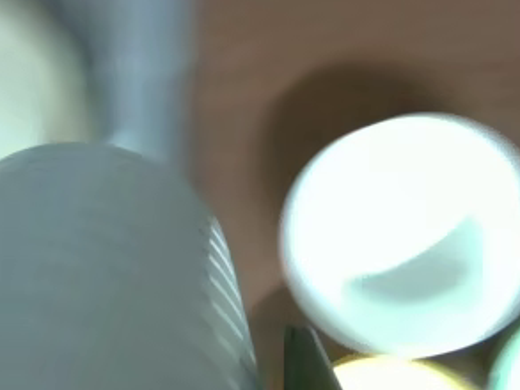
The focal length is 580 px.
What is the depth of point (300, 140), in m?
0.345
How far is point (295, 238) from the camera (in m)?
0.298
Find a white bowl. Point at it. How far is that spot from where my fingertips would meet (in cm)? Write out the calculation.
Where the fingertips would meet: at (249, 359), depth ≈ 9.5 cm
White bowl: at (416, 233), depth ≈ 33.2 cm
Ahead = object depth − fingertip depth = 33.2 − 9.5 = 23.7 cm
Right of the fingertips ≈ 9.6 cm
Down from the fingertips ≈ 1.4 cm
Distance = √(ahead² + right² + down²) = √(23.7² + 9.6² + 1.4²) = 25.6 cm
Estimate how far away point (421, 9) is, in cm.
33.4
